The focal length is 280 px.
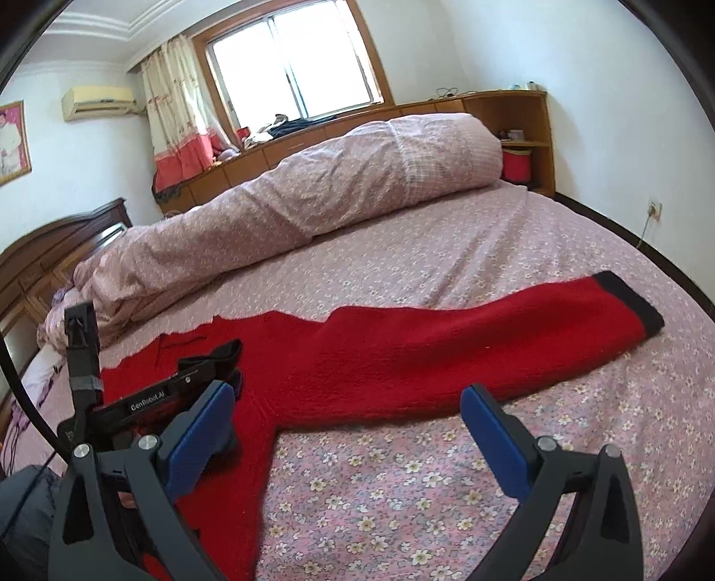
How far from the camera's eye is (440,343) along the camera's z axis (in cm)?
22.3

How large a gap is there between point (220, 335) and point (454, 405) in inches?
12.68

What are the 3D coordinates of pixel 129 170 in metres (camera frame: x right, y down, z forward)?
(-1.877, -1.179, 1.609)

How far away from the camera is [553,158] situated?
116.3 cm

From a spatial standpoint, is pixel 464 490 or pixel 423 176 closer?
pixel 464 490

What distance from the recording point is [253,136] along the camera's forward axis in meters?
1.919

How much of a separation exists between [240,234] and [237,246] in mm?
25

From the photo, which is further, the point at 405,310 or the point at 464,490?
the point at 405,310

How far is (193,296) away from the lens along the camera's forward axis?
0.540m

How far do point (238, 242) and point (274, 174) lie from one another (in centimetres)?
16.4

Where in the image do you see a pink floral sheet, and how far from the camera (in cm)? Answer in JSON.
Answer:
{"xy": [402, 483], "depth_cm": 15.1}

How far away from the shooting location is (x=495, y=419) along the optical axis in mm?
77

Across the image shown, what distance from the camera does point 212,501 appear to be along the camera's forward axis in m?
0.161

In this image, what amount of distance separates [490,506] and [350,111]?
8.408 feet

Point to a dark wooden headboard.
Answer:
[49, 250]

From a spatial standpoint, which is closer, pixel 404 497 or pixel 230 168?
pixel 404 497

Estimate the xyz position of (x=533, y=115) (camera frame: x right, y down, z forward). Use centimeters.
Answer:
(119.4, -120.7, 109.7)

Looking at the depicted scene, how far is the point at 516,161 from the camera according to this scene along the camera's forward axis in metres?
1.368

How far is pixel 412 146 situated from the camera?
0.513 metres

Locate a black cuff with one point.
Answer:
(630, 304)

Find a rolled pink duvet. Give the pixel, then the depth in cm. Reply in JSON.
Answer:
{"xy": [313, 192], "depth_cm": 49.4}
